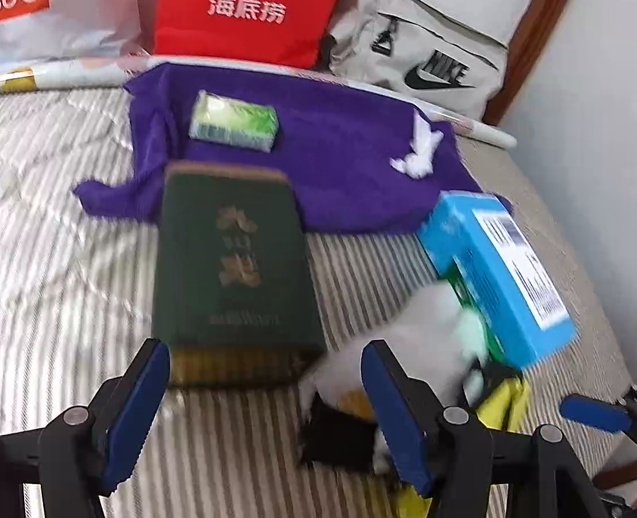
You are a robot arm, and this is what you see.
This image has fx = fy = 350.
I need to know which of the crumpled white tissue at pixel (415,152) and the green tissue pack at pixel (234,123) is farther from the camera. crumpled white tissue
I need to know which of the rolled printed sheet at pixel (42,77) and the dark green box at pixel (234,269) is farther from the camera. rolled printed sheet
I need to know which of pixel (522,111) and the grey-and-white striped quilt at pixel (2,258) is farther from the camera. pixel (522,111)
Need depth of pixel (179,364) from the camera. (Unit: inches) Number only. 5.6
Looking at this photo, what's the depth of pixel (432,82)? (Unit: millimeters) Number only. 475
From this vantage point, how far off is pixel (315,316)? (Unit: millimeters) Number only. 164
